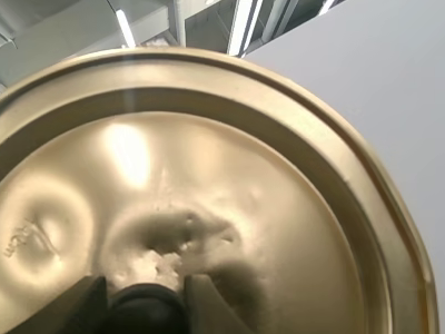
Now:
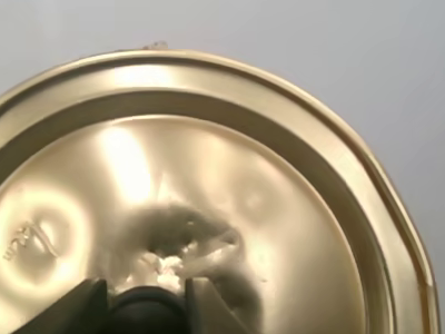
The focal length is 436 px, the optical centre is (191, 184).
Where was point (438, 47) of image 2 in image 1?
out of view
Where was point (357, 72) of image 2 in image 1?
out of view
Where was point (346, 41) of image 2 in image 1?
out of view
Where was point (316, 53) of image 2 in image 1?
[430, 214]
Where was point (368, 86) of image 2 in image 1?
out of view
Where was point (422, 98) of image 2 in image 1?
out of view
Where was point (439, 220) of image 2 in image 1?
out of view
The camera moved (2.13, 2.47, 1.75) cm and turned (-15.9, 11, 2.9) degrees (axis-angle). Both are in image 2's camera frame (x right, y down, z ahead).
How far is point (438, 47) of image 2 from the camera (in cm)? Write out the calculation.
Same point in image 1: out of view, so can't triangulate
Depth ≈ 40.1 cm
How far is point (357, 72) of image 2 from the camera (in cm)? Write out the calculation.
Same point in image 1: out of view, so can't triangulate
Depth ≈ 39.9 cm
